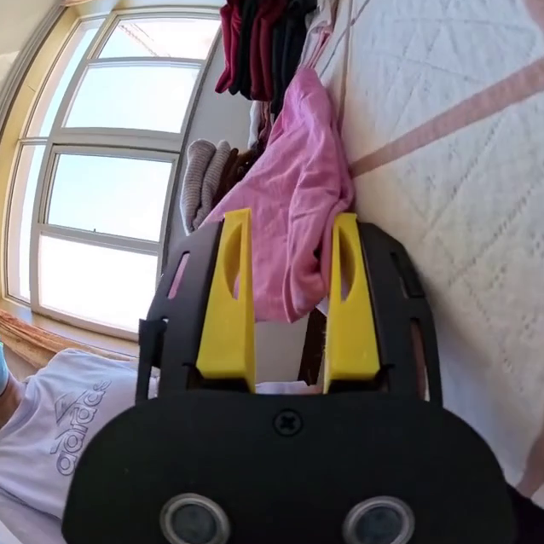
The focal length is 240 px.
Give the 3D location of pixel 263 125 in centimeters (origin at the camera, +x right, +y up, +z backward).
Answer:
(-3.1, 43.3, -62.7)

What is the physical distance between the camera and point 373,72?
4.36 inches

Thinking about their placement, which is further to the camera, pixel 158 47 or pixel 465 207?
pixel 158 47

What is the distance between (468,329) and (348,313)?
45 millimetres

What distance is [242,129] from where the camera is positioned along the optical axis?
1363 mm

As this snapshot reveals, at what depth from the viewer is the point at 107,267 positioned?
1.508m

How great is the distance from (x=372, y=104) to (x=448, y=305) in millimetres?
127

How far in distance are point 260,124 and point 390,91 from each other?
63.9 centimetres

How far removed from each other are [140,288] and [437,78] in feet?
5.959

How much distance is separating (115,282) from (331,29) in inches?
72.22

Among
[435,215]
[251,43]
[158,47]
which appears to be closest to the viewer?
[435,215]

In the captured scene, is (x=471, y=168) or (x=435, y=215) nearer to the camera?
(x=471, y=168)

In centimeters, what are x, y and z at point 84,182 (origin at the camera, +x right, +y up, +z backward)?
(-141.0, 61.1, -138.5)

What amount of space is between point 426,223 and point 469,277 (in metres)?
0.030

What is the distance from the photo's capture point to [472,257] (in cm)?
6.2

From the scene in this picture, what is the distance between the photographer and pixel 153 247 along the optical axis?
151.7cm

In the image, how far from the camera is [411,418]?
4.5cm

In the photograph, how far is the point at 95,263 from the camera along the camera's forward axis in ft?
4.875

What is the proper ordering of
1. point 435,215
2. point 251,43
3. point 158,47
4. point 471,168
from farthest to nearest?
1. point 158,47
2. point 251,43
3. point 435,215
4. point 471,168

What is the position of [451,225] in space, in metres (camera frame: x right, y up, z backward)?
(0.066, 0.016, -0.071)

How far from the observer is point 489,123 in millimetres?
47

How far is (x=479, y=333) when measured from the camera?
0.059m

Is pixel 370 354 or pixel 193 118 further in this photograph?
pixel 193 118
